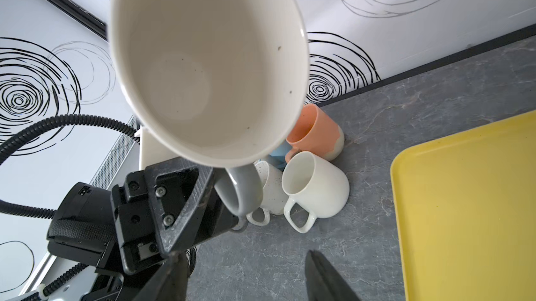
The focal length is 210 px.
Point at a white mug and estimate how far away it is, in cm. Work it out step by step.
Pixel: (270, 175)
Edges: (264, 225), (273, 166)
Size in pixels = sqrt((273 - 264)**2 + (225 - 166)**2) = 60 px
True size ~ 12.6 cm
Depth = focal length * true size / size in pixels = 210 * 12.6 / 60 = 44.1 cm
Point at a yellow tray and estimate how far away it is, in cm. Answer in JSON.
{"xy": [474, 182], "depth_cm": 24.6}
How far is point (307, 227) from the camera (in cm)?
39.6
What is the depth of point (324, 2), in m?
0.398
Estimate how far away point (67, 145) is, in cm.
66.6
